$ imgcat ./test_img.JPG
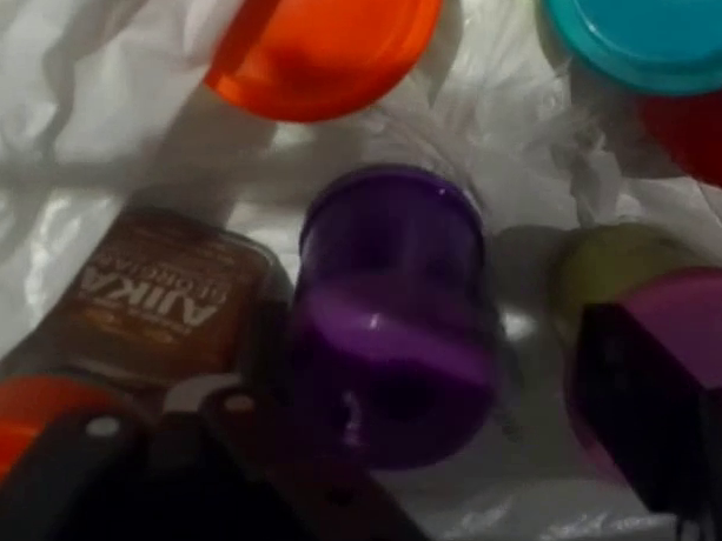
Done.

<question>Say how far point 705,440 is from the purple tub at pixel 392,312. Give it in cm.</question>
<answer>5.8 cm</answer>
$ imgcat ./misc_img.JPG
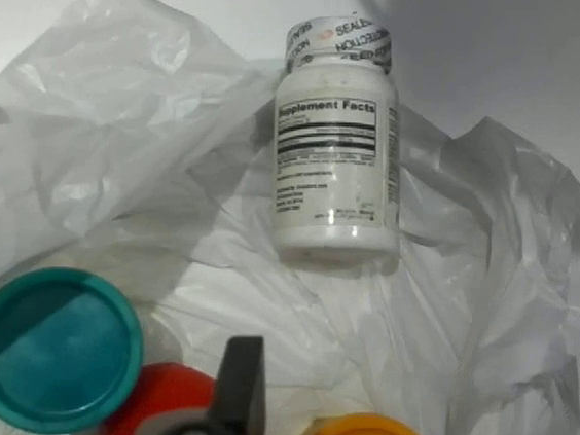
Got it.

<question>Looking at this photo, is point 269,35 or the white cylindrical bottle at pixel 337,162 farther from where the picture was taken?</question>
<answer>Point 269,35</answer>
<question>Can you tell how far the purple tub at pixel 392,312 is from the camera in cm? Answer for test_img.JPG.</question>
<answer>15.9 cm</answer>
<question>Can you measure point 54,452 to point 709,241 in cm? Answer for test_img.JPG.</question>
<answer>17.1 cm</answer>
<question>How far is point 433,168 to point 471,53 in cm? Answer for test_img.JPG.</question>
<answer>2.8 cm</answer>
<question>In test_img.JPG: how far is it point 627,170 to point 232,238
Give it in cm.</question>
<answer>9.8 cm</answer>
